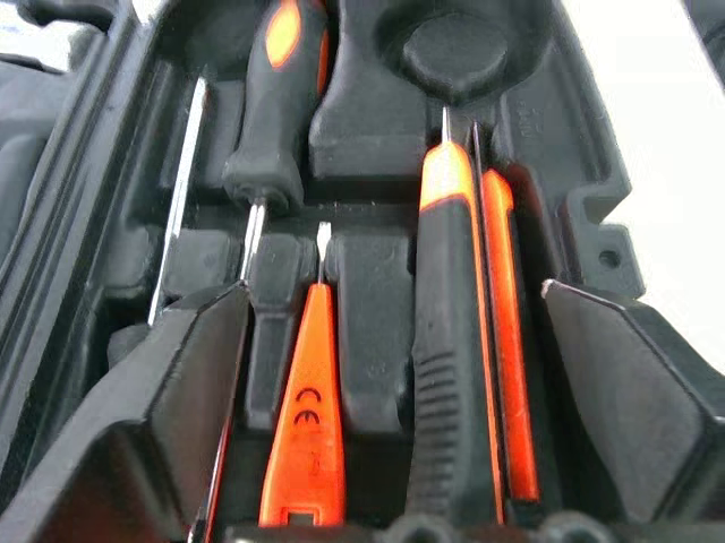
As seen in the photo, which lies farther from the camera: the spot at pixel [206, 335] or the spot at pixel [694, 273]? Return JSON.
Answer: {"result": "spot at pixel [694, 273]"}
Depth estimate for the spot at pixel [334, 351], please. (Unit: centimetres) Return JSON.
Answer: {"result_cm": 10.3}
I'm trying to tell which is farther from the camera, the spot at pixel [460, 303] or the spot at pixel [169, 147]. Return JSON.
Answer: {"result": "spot at pixel [169, 147]"}
Can you tell me which is farther away, the spot at pixel [380, 106] or the spot at pixel [225, 72]? Return JSON.
Answer: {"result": "spot at pixel [225, 72]"}
